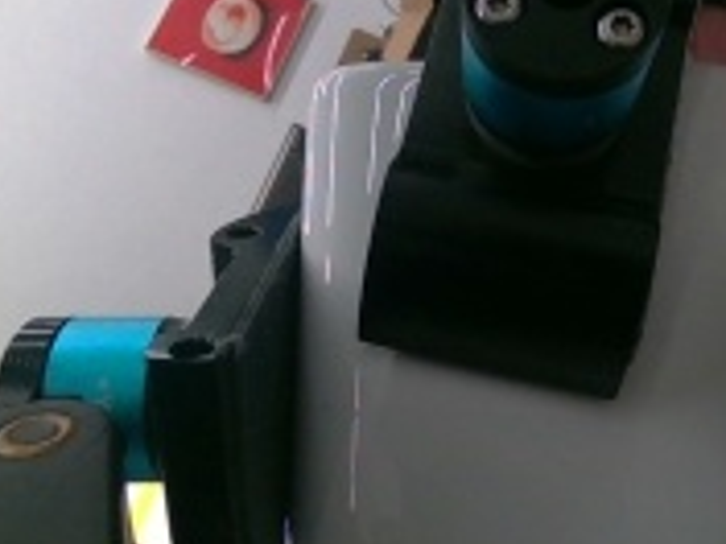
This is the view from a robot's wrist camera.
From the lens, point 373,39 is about 129.8 in away.
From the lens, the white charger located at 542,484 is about 2.8 in away.
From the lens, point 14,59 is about 127.7 in away.
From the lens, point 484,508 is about 2.8 in away.
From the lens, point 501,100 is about 2.6 in away.
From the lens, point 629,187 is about 2.9 in away.
